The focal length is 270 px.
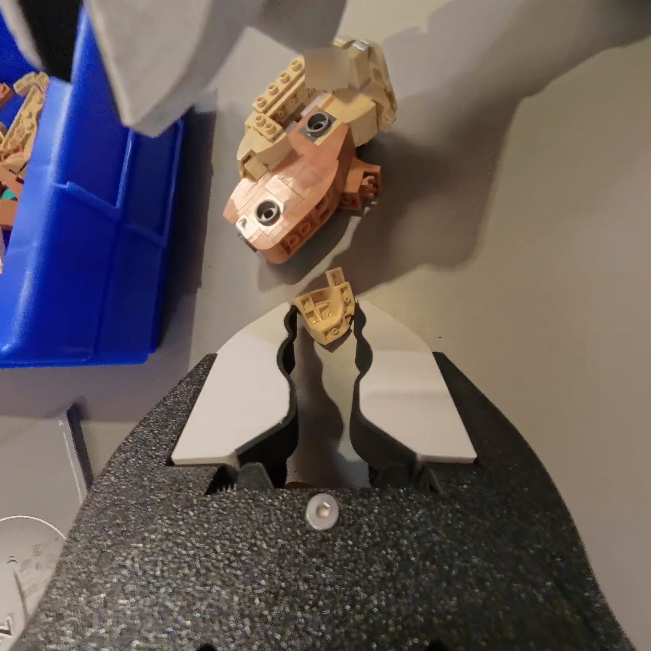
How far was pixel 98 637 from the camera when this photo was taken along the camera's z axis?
3.7 centimetres

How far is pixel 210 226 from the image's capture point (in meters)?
0.175

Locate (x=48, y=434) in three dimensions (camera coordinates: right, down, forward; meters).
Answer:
(-0.167, 0.065, 0.164)

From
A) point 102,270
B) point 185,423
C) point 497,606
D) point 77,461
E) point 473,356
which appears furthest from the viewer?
point 77,461

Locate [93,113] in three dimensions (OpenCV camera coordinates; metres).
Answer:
(-0.094, -0.086, 0.111)

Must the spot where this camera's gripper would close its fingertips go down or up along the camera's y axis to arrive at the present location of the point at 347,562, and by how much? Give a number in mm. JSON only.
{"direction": "down", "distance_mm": 47}

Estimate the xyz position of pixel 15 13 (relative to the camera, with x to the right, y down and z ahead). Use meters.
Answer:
(-0.062, -0.062, 0.055)

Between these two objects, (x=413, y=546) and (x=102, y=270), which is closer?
(x=413, y=546)

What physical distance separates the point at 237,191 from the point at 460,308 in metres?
0.127

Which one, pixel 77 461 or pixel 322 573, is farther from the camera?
pixel 77 461

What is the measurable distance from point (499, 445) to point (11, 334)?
0.145 meters

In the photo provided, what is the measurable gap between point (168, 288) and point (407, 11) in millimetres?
235

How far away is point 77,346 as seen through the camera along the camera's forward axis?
10.4 centimetres

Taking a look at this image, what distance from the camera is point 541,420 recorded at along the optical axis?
123mm

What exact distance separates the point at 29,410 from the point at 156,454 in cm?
18.8

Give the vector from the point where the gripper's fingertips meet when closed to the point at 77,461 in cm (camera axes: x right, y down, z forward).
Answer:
(-14.1, 8.8, 1.2)

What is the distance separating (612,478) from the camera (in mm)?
115

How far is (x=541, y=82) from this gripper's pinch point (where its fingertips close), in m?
0.174

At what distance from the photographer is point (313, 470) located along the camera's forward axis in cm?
13.7

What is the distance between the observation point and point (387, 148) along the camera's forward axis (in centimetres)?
16.2

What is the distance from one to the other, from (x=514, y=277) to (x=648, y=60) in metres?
0.136

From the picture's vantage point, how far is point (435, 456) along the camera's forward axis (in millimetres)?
63

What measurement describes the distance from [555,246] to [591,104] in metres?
0.082

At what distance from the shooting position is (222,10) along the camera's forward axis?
48mm

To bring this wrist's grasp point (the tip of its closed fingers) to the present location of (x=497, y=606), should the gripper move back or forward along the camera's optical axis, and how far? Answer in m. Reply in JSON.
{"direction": "back", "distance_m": 0.105}

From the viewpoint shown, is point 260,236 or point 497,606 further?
point 260,236

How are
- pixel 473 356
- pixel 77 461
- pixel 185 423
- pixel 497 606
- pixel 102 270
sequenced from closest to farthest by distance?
pixel 497 606 → pixel 185 423 → pixel 102 270 → pixel 473 356 → pixel 77 461
